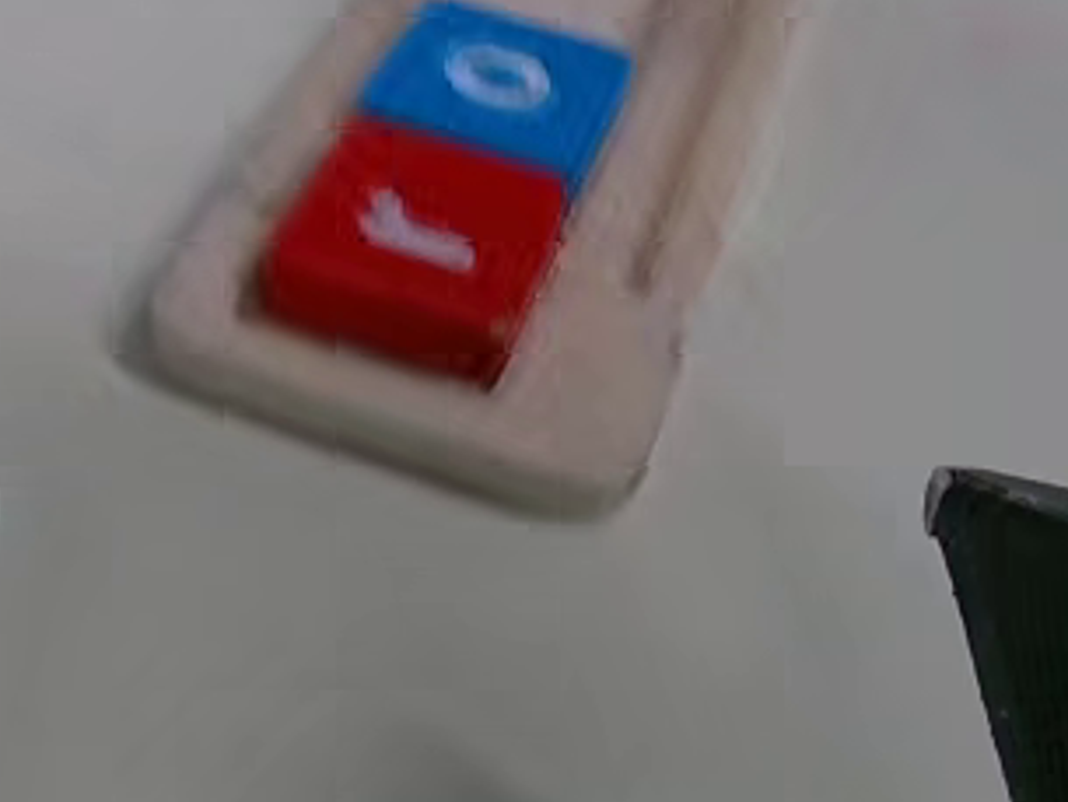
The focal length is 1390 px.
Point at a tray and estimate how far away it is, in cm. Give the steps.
Pixel: (684, 232)
Edge pixels: (309, 50), (735, 200)
Span in pixels = √((735 - 309)² + (200 - 50)²) = 452 px
Real span ≈ 6.2 cm
Distance from the camera = focal length · real span / span in pixels = 1390 · 6.2 / 452 = 19.1 cm
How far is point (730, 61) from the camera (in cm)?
19.9
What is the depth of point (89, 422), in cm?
15.4
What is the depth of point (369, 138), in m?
0.167
